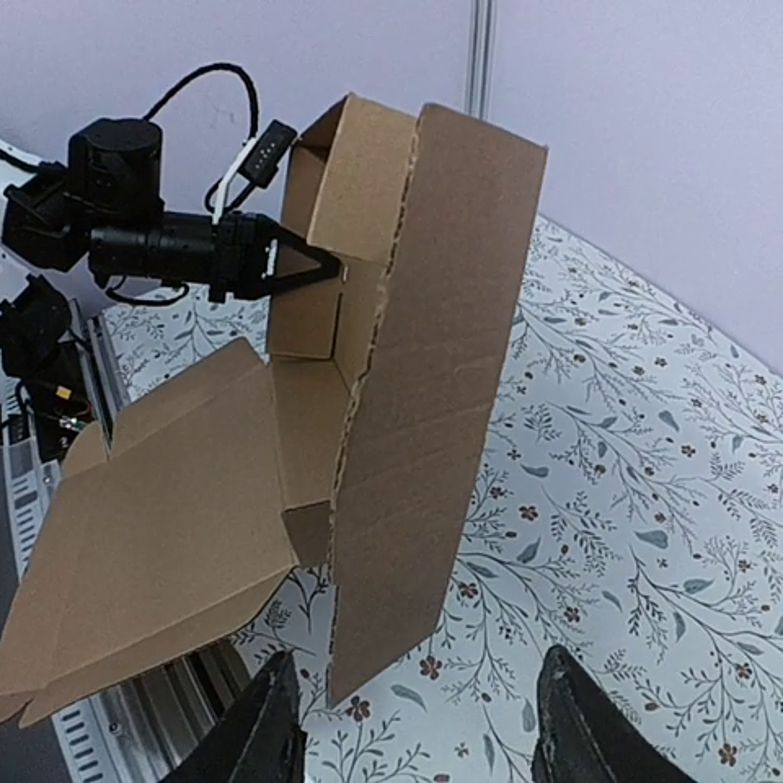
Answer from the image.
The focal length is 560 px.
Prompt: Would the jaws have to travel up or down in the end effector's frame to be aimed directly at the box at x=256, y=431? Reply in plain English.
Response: Shift down.

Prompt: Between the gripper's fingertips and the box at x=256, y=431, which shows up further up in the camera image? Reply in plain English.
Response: The box at x=256, y=431 is further up in the camera image.

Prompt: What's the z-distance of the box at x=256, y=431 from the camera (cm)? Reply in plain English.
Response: Roughly 37.3 cm from the viewpoint.

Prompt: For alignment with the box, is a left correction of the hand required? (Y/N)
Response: Y.

